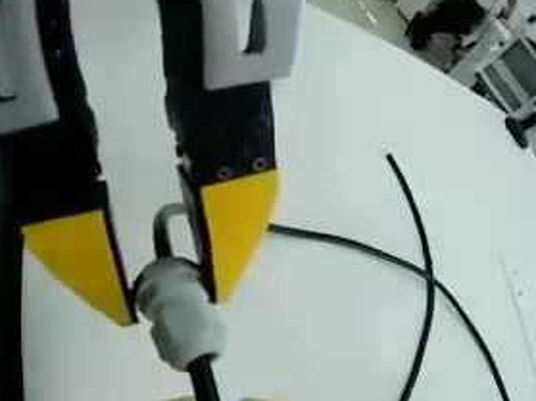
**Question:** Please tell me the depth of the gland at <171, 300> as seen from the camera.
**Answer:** Approximately 10.4 centimetres.

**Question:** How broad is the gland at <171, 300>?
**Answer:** Approximately 1.7 centimetres.

